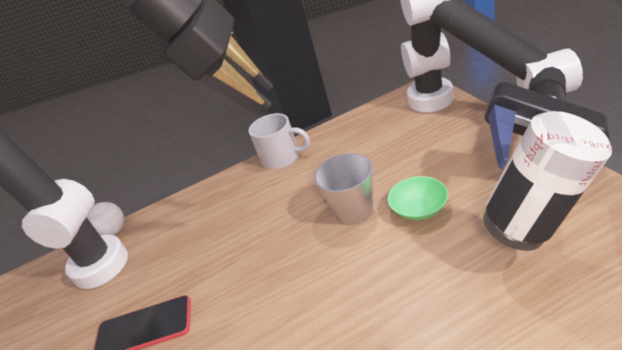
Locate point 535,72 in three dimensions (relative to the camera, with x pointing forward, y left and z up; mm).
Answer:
(753, -349, 159)

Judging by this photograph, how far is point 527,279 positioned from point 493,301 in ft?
0.181

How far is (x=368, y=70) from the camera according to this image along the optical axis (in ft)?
8.751

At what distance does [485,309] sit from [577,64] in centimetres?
41.9

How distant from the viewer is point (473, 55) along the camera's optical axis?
2504 millimetres

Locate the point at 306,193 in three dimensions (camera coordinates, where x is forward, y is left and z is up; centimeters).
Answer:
(86.3, 0.8, -3.3)

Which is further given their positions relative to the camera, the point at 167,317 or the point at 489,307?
the point at 167,317

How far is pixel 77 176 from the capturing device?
2.583 meters

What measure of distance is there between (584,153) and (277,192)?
20.72 inches

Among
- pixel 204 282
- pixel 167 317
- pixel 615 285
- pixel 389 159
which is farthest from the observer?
pixel 389 159

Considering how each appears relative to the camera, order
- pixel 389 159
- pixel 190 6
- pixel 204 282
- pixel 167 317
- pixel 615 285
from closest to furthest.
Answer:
pixel 190 6
pixel 615 285
pixel 167 317
pixel 204 282
pixel 389 159

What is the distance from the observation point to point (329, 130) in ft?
3.290

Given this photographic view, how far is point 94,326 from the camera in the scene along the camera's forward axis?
2.444ft

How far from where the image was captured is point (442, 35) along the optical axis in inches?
35.42

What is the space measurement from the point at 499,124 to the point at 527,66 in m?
0.195

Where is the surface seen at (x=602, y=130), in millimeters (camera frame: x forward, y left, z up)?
(633, -382, 58)

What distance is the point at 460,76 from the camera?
2372mm

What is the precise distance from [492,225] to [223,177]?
1.808 feet

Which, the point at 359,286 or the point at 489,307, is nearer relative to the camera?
the point at 489,307

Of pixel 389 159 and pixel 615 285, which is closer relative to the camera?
pixel 615 285

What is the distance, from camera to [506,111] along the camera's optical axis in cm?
65.5

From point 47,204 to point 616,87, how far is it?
212.1cm

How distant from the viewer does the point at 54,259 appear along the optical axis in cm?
90.2
